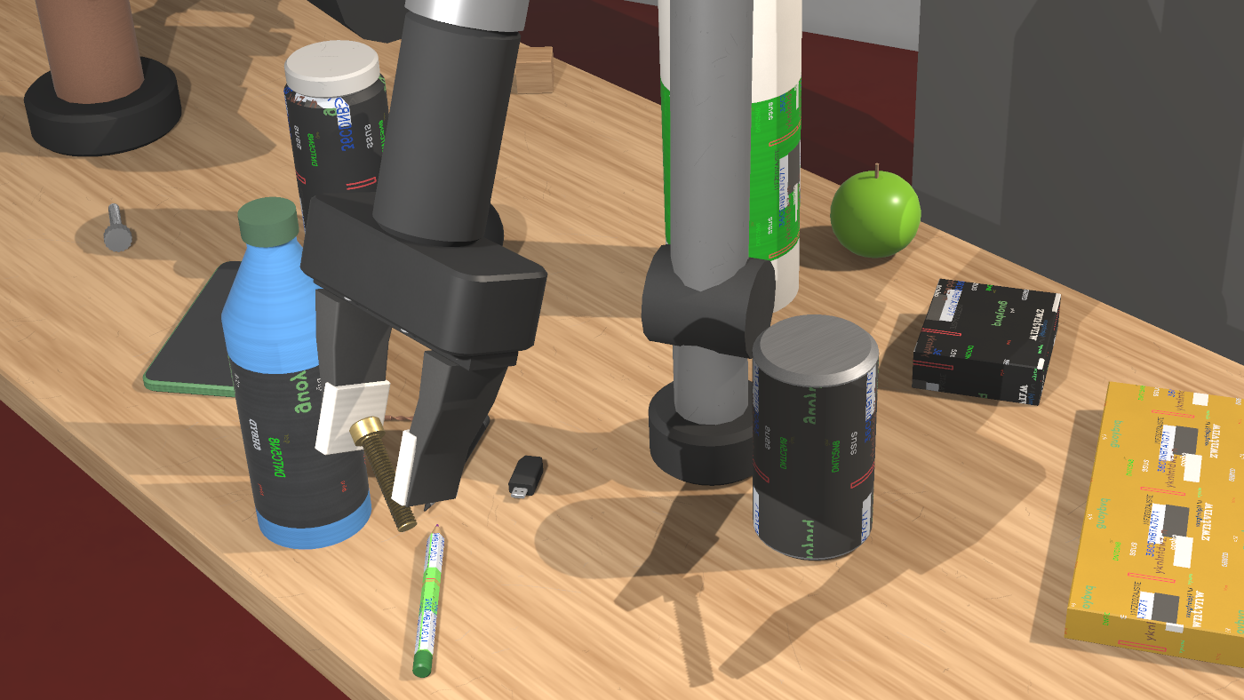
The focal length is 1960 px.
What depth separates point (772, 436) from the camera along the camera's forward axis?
1027 mm

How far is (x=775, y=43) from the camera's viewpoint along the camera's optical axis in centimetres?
117.3

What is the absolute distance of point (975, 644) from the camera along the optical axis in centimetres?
100.4

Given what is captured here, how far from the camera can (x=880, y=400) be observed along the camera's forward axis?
3.903ft

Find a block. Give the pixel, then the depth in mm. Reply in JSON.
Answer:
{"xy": [535, 70], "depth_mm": 1552}

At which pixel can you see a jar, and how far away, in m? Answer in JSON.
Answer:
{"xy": [335, 118], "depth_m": 1.285}

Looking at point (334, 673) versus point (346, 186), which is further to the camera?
point (346, 186)

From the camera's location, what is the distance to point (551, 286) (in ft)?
4.317

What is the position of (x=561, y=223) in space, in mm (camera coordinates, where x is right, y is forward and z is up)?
(-43, 1387, 90)

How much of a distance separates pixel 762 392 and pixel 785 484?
0.179ft

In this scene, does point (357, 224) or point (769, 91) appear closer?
point (357, 224)

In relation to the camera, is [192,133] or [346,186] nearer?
[346,186]

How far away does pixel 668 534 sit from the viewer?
3.574ft

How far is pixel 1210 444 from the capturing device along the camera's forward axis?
110.3 cm

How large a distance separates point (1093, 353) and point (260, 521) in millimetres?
521

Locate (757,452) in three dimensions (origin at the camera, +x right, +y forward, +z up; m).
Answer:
(0.073, 1.047, -0.055)

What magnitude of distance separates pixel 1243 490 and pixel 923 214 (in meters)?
1.866

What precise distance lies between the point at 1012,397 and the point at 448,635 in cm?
38.0

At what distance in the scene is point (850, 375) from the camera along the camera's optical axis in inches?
39.41
